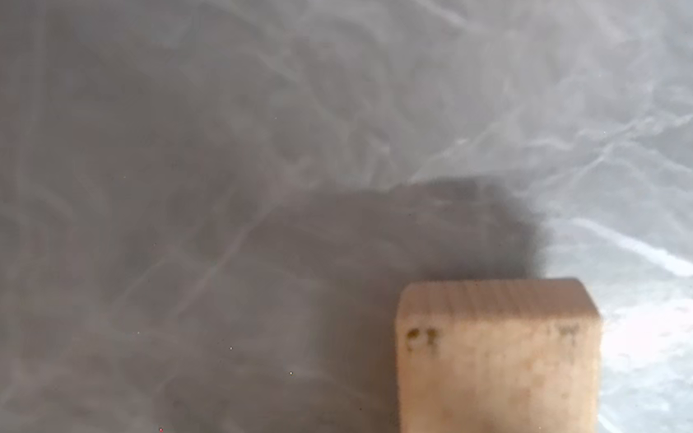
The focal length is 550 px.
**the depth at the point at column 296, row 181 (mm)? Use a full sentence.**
Relative to the camera, the point at column 296, row 181 sits at a depth of 92 mm.

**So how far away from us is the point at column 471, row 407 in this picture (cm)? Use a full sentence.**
Along the camera's viewing axis, the point at column 471, row 407 is 8.2 cm out.

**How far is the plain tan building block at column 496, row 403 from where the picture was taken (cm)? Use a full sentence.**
Relative to the camera, the plain tan building block at column 496, row 403 sits at a depth of 8.1 cm.

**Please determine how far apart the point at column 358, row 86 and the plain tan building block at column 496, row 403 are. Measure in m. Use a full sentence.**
Going straight from the point at column 358, row 86 to the plain tan building block at column 496, row 403 covers 0.050 m.

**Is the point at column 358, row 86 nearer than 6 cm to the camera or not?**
No.

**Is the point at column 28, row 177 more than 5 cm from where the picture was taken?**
Yes.

